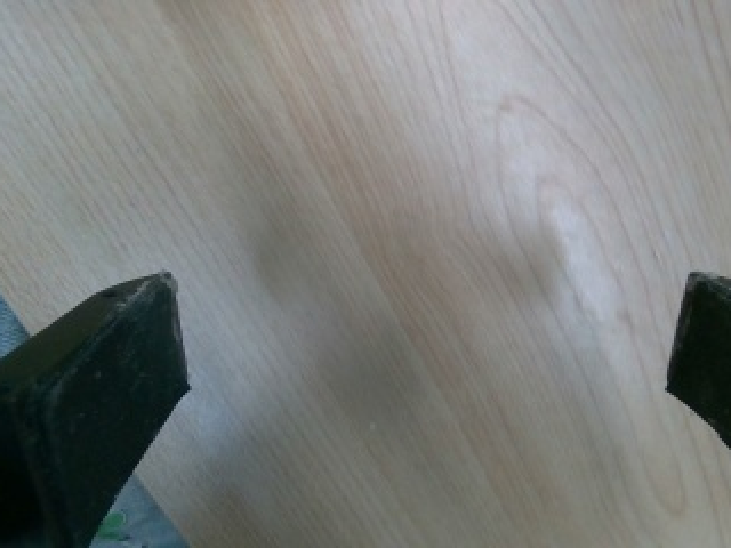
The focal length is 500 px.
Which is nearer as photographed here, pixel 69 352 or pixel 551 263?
pixel 69 352

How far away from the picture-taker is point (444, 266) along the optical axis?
0.120 meters

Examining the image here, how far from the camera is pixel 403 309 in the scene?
0.122m

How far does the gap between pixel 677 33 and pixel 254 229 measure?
0.356 feet

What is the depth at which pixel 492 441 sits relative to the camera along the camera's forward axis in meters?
0.127

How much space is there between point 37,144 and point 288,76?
0.059m

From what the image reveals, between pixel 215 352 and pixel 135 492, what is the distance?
0.146 ft

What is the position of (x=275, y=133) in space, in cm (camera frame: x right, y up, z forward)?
(-2.0, 3.2, 11.5)

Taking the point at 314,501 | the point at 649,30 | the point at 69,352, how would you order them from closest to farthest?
the point at 69,352 → the point at 649,30 → the point at 314,501

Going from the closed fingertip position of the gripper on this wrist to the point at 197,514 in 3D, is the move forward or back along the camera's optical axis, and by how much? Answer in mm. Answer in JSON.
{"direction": "forward", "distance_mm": 21}

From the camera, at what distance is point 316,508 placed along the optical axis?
0.431 feet

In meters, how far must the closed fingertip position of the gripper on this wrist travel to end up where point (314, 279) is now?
0.031

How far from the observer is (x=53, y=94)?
115 millimetres

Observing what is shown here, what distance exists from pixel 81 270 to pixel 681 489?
0.165 m

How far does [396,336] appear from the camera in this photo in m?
0.123

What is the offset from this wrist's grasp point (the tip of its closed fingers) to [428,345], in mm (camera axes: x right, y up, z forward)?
(-1, -12, 12)

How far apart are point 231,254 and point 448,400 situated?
0.213 ft

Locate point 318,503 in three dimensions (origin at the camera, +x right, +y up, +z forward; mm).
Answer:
(-12, -60, 131)

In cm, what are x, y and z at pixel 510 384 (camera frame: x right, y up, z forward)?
(3.7, -2.8, 12.5)

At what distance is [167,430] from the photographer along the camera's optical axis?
0.129m

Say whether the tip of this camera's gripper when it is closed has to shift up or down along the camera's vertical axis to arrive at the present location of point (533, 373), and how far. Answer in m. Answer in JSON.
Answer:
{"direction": "down", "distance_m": 0.019}

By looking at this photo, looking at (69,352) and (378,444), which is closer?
(69,352)

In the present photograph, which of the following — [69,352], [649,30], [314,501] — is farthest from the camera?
[314,501]

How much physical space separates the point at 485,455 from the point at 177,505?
82mm

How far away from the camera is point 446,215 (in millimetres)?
118

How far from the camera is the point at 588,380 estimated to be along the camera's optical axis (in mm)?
124
